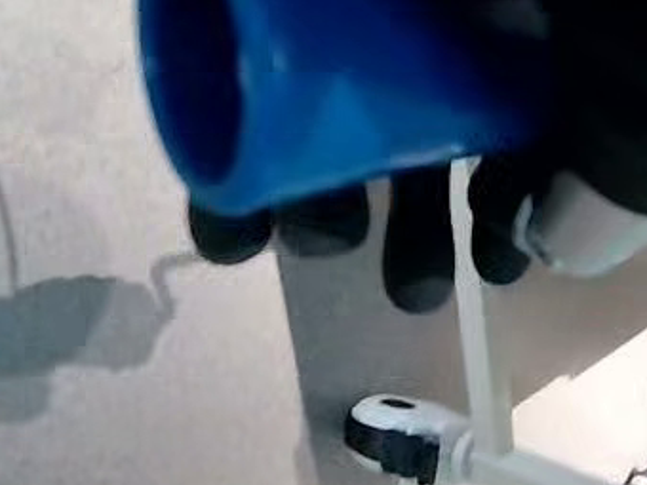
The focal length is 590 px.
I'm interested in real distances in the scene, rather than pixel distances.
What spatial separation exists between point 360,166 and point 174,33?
3.0 cm

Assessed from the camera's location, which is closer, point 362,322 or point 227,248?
point 227,248

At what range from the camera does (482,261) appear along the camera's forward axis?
140mm

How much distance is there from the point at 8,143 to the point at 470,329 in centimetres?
39.5

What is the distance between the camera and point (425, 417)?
58.1cm

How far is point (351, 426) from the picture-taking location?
0.60 metres

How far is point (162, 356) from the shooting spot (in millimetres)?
532

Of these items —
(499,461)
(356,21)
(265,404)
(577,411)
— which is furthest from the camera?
(577,411)

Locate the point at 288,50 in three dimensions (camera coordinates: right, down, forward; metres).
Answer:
(-0.004, -0.021, 0.072)

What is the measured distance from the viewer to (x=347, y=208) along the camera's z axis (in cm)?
12.9

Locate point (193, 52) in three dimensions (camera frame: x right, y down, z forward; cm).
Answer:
(-1.7, -2.6, 8.9)

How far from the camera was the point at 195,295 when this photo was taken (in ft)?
1.80

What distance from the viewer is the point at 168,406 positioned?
1.748 ft

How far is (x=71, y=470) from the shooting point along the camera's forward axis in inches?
19.35

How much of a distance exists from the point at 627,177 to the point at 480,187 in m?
0.04

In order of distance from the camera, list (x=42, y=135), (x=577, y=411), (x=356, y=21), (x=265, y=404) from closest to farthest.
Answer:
(x=356, y=21) → (x=42, y=135) → (x=265, y=404) → (x=577, y=411)

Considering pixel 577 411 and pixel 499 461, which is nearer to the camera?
pixel 499 461

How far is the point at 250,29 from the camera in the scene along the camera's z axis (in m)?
0.07

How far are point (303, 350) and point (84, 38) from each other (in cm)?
32.3

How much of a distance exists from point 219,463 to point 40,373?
0.567 feet

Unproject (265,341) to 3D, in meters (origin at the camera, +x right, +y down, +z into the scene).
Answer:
(-0.056, 0.098, 0.584)

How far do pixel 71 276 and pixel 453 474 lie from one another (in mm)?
380

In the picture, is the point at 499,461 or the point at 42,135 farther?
the point at 499,461
